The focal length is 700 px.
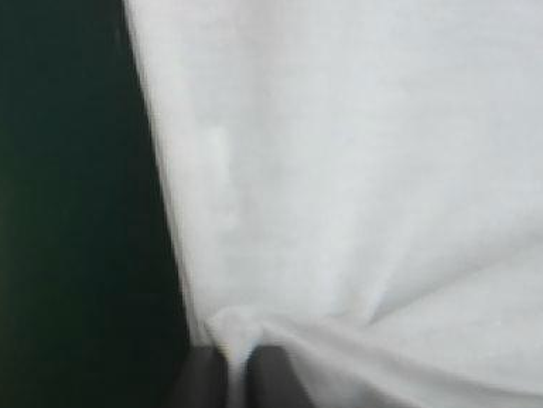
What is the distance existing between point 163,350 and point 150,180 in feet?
0.130

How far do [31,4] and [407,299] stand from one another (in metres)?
0.107

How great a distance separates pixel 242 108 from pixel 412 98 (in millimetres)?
40

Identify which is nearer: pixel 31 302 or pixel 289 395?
pixel 289 395

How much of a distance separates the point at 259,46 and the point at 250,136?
2.0 centimetres

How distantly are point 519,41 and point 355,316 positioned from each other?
0.246 ft

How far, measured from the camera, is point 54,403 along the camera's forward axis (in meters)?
0.159

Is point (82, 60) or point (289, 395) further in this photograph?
point (82, 60)

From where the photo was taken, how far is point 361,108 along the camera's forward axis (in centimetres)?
15.9

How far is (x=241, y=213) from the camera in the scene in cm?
15.5

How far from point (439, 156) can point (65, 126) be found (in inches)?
3.37

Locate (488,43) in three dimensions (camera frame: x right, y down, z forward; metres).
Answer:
(0.050, -0.037, 0.167)

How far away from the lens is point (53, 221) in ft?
0.509

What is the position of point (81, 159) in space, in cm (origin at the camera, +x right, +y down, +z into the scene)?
(-4.3, -1.0, 15.5)

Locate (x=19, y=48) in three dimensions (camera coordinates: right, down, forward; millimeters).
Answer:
(-55, -34, 152)

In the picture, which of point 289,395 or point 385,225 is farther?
point 385,225

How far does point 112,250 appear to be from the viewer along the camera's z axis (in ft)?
0.516

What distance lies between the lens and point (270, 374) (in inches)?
4.08

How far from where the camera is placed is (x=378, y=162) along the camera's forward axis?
0.528 feet

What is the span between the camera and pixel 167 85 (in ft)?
0.504

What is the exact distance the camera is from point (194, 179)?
155mm
